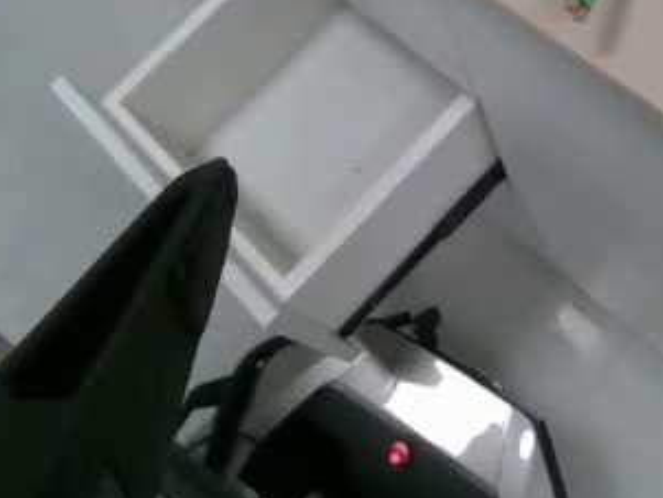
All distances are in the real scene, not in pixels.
The point at x=311, y=170 and the point at x=476, y=243 sit about 35 cm from each other.
The point at x=401, y=300 is at a depth of 116 cm.
The point at x=476, y=243 appears at a camera distance of 110 cm.
Measured from the camera, the point at x=399, y=347 is 90 cm away.
The image puts the point at x=311, y=170 at a depth of 86 cm.
